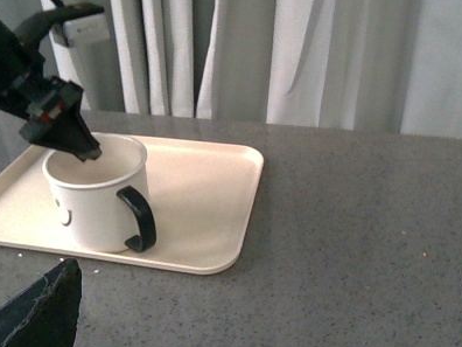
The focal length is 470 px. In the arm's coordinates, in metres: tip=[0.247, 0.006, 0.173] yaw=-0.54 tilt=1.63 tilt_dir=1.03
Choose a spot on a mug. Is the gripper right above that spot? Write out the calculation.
Mug: pixel (99, 194)
Spot straight below the gripper: below the image
Gap right in the image ≈ -0.131 m
Gap up in the image ≈ 0.270 m
Image right, in the arm's axes = (cos(yaw), sin(yaw)) = (cos(-0.54), sin(-0.54)) = (0.858, -0.514)
Image up, in the arm's axes = (-sin(yaw), cos(yaw)) = (0.514, 0.858)
Move = gap right × image right + gap up × image up = -0.131 × (0.858, -0.514) + 0.270 × (0.514, 0.858) = (0.026, 0.299) m
New position = tip + move = (0.247, 0.006) + (0.026, 0.299) = (0.273, 0.305) m
Length of the move = √(0.026² + 0.299²) = 0.300 m
Lined up (within 0.02 m)? 0.300 ≥ 0.02, so no
